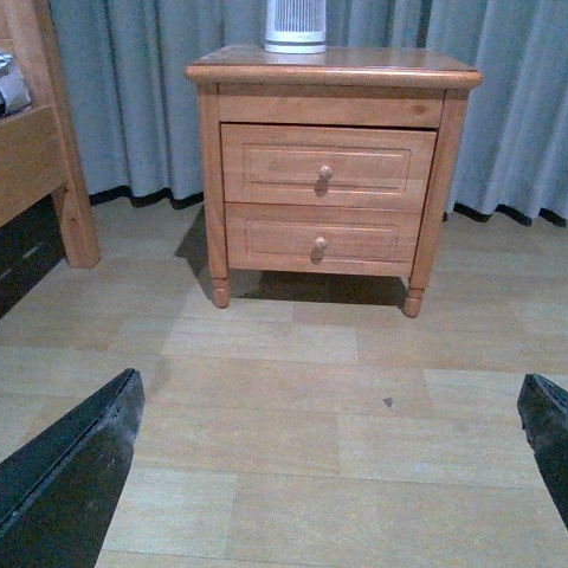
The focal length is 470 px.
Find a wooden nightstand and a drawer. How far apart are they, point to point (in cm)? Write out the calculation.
Wooden nightstand: pixel (330, 147), depth ≈ 80.0 cm
Drawer: pixel (272, 165), depth ≈ 81.8 cm
Gap in the image plane ≈ 10.2 cm
Depth gap = 81.8 - 80.0 = 1.8 cm
Straight-line distance = √(gap in the image plane² + depth gap²) = √(10.2² + 1.8²) = 10.4 cm
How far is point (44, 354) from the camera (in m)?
0.883
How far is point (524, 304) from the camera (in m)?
1.044
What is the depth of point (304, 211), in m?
0.850
